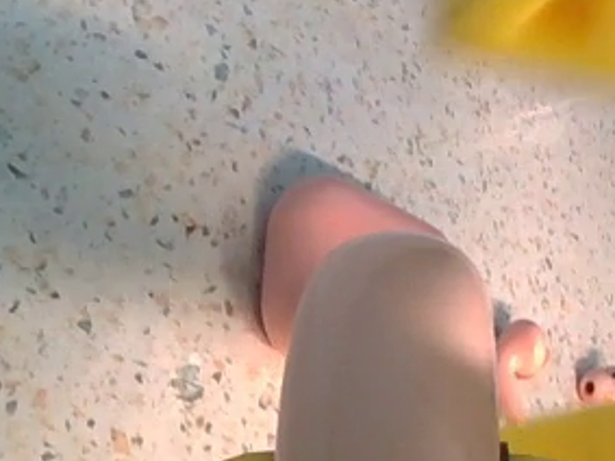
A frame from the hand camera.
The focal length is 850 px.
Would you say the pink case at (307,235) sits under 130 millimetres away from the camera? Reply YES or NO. NO
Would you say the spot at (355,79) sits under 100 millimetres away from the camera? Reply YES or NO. NO
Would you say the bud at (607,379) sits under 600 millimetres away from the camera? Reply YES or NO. YES
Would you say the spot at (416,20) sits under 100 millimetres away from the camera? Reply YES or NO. NO
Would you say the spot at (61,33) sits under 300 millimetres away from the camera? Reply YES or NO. YES
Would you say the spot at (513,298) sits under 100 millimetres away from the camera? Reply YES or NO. NO
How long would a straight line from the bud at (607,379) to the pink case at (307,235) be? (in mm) 160 millimetres
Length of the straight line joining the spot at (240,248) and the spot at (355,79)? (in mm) 69 millimetres
